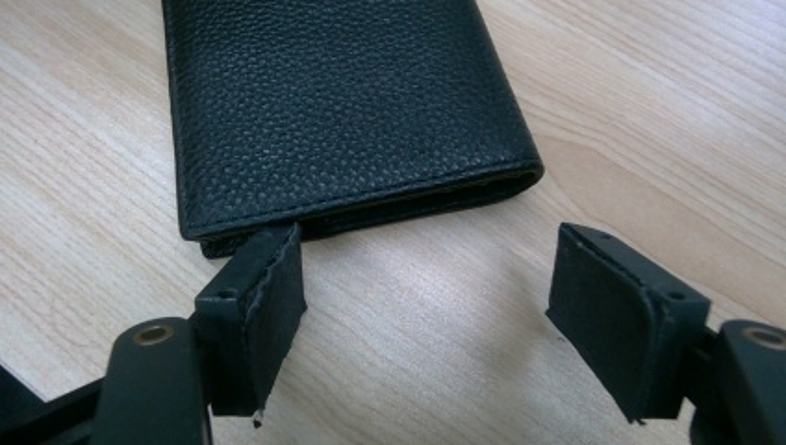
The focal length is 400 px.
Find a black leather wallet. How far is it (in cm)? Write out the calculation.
Position in the image: (351, 127)
Endpoints: (172, 130), (516, 104)
Size in the image = √((516 − 172)² + (130 − 104)²) = 345 px
Physical size ≈ 9.3 cm
Distance from the camera = focal length × physical size / size in the image = 400 × 9.3 / 345 = 10.8 cm
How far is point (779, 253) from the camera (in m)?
0.123
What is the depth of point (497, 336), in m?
0.107
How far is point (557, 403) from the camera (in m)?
0.103
